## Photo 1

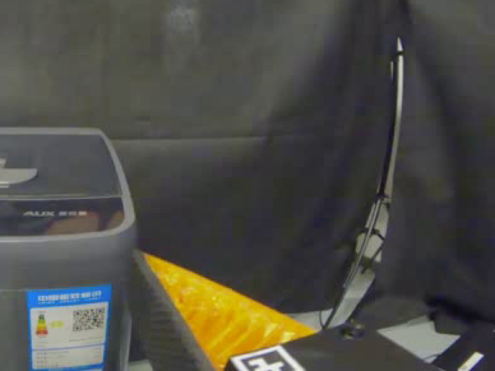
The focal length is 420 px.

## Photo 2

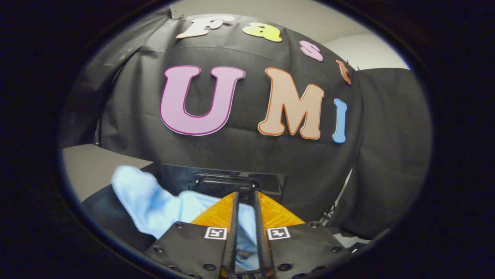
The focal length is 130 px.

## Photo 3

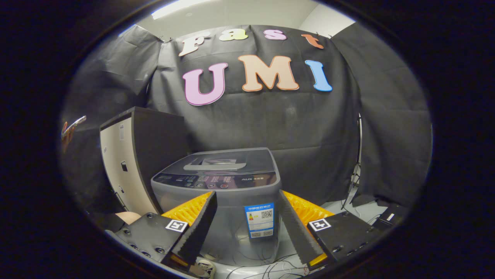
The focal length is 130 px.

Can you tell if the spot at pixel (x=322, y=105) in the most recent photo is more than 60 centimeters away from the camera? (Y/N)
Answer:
N
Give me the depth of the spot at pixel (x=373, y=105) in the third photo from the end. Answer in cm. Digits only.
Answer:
94.9
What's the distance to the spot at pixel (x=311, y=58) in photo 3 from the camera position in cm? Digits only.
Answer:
39.5
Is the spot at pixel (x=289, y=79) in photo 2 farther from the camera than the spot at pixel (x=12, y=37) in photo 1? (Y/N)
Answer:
N
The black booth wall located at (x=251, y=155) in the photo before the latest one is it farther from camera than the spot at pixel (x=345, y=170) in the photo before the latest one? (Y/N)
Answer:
N
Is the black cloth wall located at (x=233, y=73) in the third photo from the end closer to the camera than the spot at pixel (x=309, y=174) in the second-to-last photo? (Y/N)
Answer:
N
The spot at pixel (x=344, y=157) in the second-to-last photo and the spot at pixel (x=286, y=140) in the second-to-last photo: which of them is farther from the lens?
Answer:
spot at pixel (x=344, y=157) in the second-to-last photo
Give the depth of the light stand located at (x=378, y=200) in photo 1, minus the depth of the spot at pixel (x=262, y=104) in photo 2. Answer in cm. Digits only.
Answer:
64.6
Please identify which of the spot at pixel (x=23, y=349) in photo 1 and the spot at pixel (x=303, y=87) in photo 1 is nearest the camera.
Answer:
spot at pixel (x=23, y=349) in photo 1
